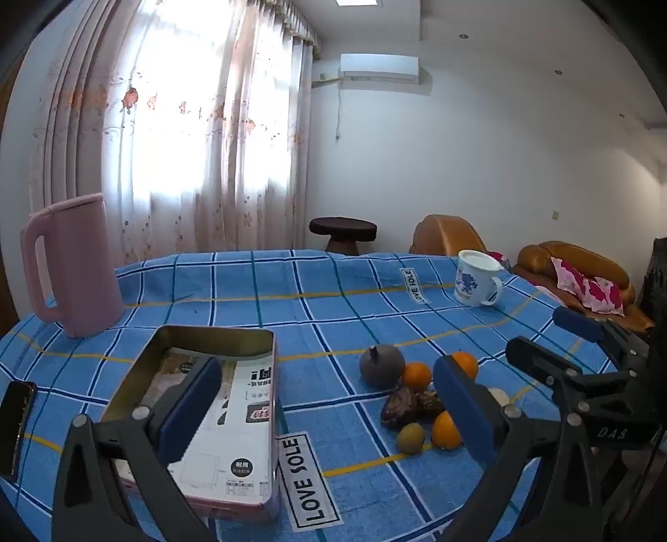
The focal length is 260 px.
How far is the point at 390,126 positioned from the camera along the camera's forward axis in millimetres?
2139

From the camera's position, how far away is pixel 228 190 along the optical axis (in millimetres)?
1414

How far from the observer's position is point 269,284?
0.45 metres

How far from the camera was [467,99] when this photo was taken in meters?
1.78

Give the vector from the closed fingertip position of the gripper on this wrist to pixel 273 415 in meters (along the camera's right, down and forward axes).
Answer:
(-0.040, 0.066, 0.046)

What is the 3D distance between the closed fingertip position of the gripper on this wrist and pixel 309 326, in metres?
0.25

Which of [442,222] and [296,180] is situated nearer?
[442,222]

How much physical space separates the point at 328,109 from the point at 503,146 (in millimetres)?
1872

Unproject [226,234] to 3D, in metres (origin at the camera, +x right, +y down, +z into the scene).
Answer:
(-0.626, -0.318, 1.502)

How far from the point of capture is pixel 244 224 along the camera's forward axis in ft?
5.53

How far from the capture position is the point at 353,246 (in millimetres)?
2259

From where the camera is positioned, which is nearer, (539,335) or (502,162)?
(539,335)

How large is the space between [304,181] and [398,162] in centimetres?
95.8

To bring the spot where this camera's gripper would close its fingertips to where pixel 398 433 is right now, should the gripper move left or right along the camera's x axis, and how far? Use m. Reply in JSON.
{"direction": "right", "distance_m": 0.065}

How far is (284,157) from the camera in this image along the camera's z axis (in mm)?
2006

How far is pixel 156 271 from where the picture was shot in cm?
41.0

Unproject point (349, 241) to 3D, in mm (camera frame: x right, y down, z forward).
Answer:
(201, -385, 2216)

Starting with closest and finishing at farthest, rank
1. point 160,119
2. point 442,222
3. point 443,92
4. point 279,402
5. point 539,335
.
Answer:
point 279,402 → point 539,335 → point 160,119 → point 442,222 → point 443,92

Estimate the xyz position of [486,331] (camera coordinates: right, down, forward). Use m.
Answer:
(0.281, 0.081, 0.378)

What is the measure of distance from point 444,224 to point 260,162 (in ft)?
4.51

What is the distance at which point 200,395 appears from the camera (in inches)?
3.34

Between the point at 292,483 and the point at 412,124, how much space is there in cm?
274.6

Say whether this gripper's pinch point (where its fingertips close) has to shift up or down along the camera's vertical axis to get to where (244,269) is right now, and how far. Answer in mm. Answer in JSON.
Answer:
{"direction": "up", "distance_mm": 65}

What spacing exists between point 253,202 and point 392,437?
1.80m

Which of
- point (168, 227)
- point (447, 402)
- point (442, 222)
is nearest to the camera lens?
point (447, 402)

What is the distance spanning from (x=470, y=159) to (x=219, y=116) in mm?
2269
